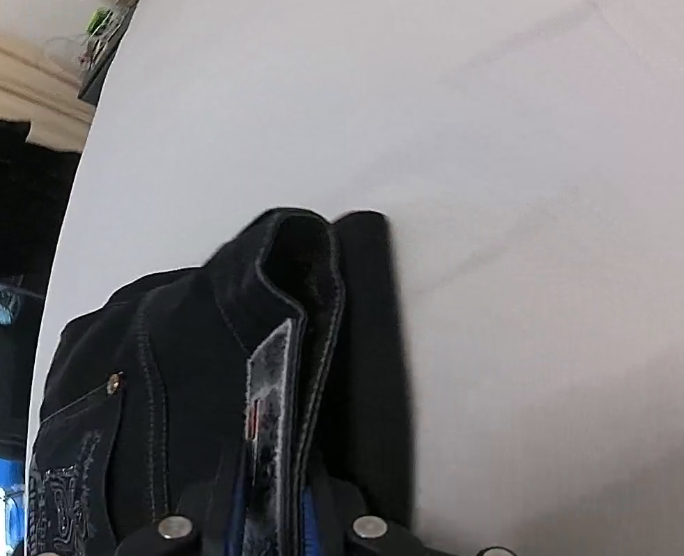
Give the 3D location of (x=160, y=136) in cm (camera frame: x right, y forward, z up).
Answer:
(-16.9, 37.6, 14.2)

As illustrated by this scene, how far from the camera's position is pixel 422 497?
0.12m

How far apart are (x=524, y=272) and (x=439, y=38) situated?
0.12m

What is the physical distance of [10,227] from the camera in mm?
1053

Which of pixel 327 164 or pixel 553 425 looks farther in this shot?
pixel 327 164

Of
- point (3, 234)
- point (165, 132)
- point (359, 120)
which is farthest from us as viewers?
point (3, 234)

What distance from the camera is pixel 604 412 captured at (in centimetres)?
9.3

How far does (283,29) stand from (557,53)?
21.7cm

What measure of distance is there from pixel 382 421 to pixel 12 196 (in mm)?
1414

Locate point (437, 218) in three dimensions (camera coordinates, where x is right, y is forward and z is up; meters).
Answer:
(0.034, 0.148, 0.021)

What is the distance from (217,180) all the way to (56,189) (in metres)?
1.24

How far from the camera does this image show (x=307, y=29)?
25.8cm

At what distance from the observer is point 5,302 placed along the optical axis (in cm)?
123.5

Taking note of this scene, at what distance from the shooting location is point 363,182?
0.18 meters

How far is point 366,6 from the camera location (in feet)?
0.73

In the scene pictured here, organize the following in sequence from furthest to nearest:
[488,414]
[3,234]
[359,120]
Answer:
[3,234] → [359,120] → [488,414]

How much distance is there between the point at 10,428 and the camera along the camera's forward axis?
1.02 metres

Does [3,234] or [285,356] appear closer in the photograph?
[285,356]

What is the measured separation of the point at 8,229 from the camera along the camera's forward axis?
104.8 cm

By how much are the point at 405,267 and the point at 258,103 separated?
0.17 m

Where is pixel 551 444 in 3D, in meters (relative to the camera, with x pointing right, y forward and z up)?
(0.057, 0.099, -0.041)

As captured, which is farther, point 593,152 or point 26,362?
point 26,362

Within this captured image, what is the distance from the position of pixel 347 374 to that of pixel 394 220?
63mm
